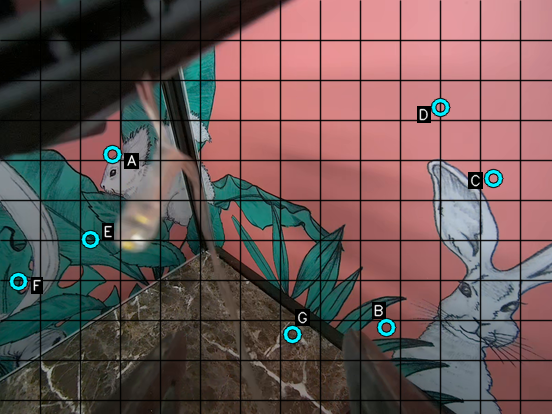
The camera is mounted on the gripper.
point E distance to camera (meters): 0.43
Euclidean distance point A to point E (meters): 0.16
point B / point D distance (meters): 0.28
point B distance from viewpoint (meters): 0.35
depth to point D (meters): 0.23
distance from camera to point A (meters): 0.42
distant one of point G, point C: point G
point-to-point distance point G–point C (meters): 0.33
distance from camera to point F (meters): 0.36
